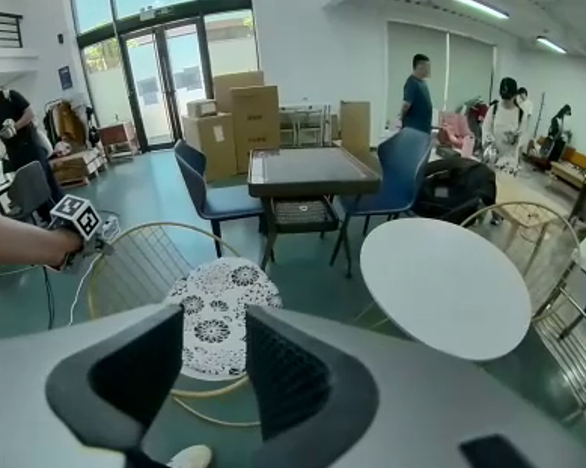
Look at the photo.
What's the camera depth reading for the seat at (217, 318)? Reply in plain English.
2.2 feet, roughly.
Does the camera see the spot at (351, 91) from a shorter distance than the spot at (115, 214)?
no
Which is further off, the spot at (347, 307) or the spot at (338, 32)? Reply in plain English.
The spot at (338, 32), I'd say.
